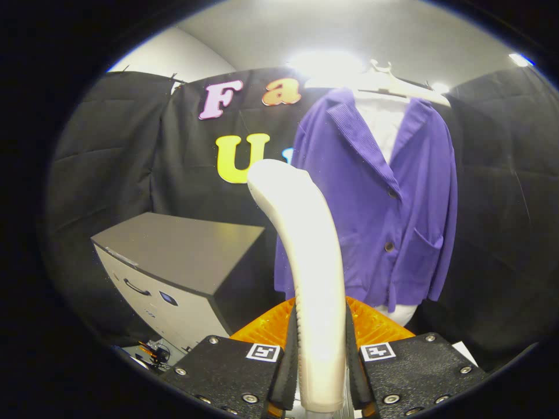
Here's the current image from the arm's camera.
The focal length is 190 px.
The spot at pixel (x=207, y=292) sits 30 centimeters from the camera.
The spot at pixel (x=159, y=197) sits 101 centimeters from the camera.
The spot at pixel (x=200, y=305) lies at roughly 31 centimeters from the camera.
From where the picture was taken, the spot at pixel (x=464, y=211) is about 55 centimeters away.
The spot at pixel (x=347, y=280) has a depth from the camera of 36 centimeters.
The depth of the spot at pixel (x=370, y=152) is 32 centimeters.
